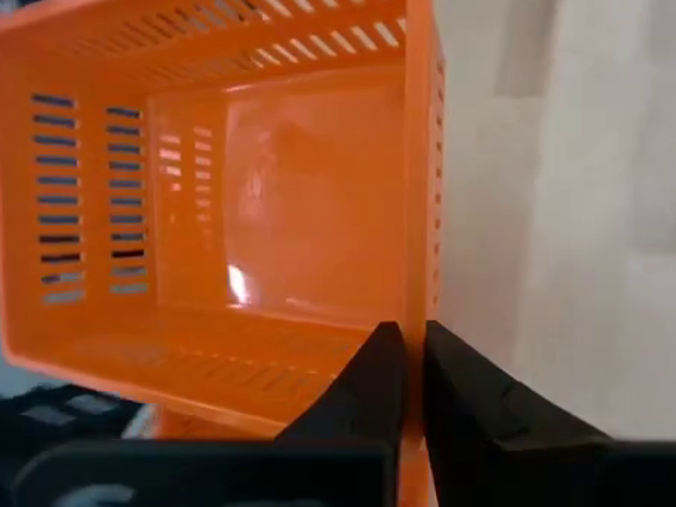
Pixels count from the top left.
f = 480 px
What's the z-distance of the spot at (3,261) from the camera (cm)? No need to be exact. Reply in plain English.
Relative to the camera, the spot at (3,261) sits at a depth of 18 centimeters.
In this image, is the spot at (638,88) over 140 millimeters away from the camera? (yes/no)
yes
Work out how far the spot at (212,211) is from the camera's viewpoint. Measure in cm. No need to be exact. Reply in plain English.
Along the camera's viewing axis, the spot at (212,211) is 21 centimeters out.
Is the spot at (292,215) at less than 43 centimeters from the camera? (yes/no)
yes
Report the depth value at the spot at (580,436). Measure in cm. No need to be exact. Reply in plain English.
The spot at (580,436) sits 6 centimeters from the camera.
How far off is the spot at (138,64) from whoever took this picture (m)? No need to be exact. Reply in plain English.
Seen from the camera, the spot at (138,64) lies at a depth of 0.19 meters.
